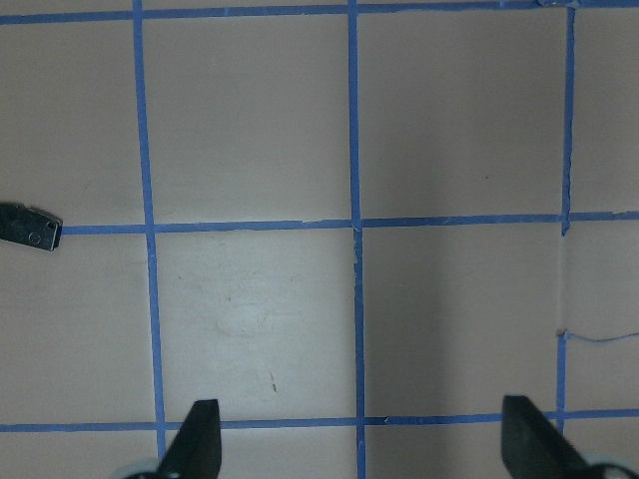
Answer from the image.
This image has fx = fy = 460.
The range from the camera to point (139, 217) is 54 centimeters.
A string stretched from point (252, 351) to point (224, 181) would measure 20 centimeters.
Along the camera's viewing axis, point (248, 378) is 55 centimeters out.
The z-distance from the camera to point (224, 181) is 53 centimeters.
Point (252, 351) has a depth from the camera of 55 centimeters.
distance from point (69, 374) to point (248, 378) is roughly 21 centimeters
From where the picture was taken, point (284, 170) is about 53 centimeters away.
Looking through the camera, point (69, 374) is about 55 centimeters away.
